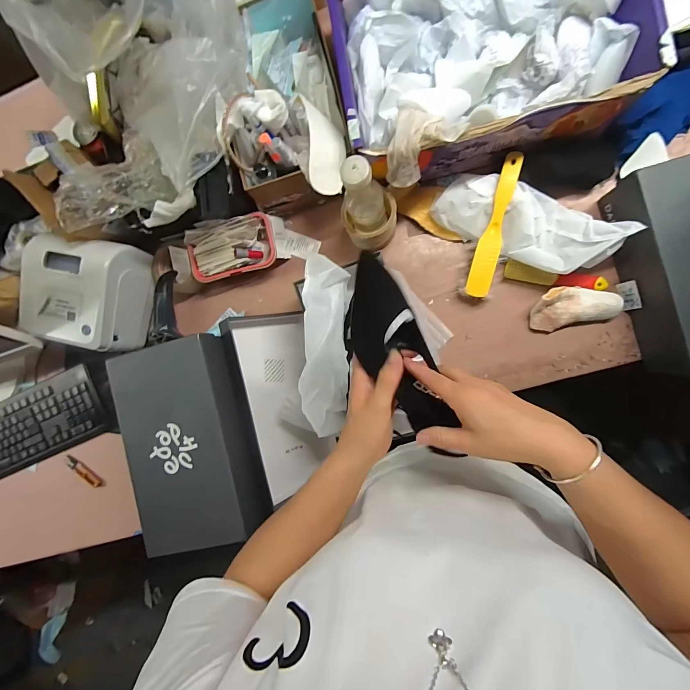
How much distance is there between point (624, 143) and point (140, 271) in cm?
84.3

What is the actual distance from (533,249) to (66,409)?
928 mm

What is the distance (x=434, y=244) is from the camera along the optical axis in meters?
0.595

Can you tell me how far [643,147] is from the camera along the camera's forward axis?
51.3 centimetres

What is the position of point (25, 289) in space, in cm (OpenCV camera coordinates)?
(-55.0, -9.5, 56.6)

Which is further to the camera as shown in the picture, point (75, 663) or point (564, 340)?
point (75, 663)

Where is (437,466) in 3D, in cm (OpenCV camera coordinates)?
(11.9, 15.6, 42.2)

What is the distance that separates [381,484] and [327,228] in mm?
459

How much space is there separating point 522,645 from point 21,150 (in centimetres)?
115.6

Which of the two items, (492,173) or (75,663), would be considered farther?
(75,663)

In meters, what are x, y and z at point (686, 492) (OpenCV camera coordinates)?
(1.127, 0.485, 1.086)

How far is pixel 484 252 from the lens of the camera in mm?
544

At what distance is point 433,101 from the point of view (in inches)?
18.61

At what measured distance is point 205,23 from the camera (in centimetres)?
47.3

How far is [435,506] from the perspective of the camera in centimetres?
32.2

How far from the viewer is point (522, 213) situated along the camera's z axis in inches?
20.41

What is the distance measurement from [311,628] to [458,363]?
0.461 metres

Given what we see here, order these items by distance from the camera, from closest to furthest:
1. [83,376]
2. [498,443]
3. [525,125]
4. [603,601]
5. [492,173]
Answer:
[603,601], [498,443], [525,125], [492,173], [83,376]

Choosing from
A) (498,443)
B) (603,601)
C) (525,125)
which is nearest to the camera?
(603,601)

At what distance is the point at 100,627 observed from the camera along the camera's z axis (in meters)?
1.457

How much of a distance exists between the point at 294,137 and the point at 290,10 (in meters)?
0.242

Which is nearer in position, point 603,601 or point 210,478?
point 603,601

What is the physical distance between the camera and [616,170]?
535 mm
